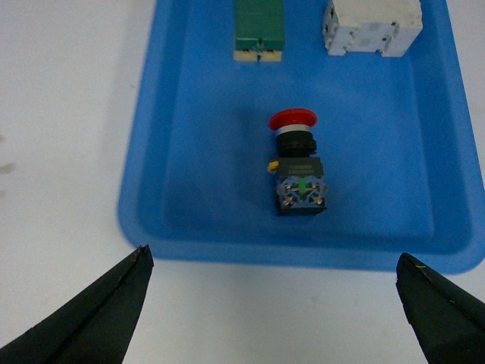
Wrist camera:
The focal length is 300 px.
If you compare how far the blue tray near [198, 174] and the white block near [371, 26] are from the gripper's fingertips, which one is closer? the blue tray
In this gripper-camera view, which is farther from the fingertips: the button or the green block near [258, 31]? the green block
